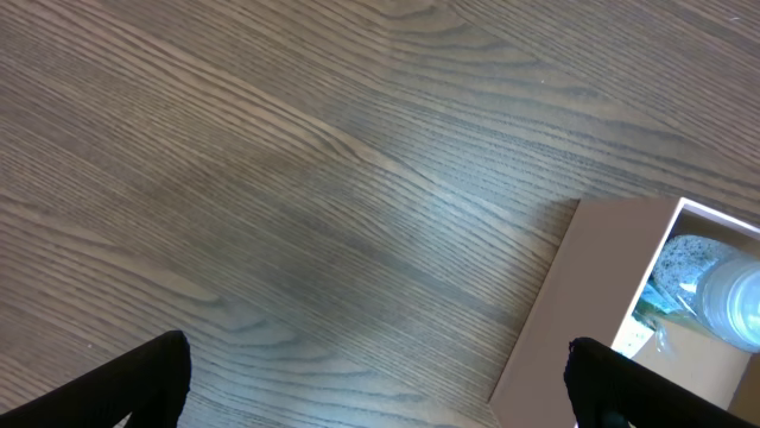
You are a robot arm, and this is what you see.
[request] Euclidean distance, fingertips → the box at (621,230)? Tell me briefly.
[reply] Approximately 21.8 centimeters.
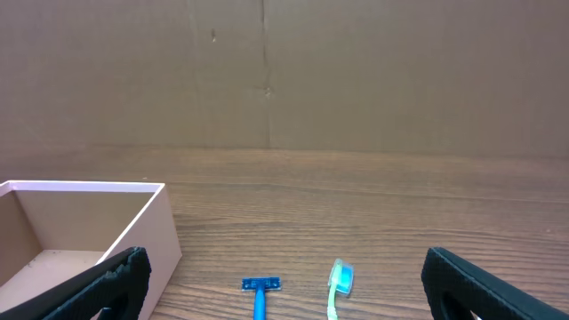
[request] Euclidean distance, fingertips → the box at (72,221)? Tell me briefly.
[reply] Approximately 35.7 centimeters.
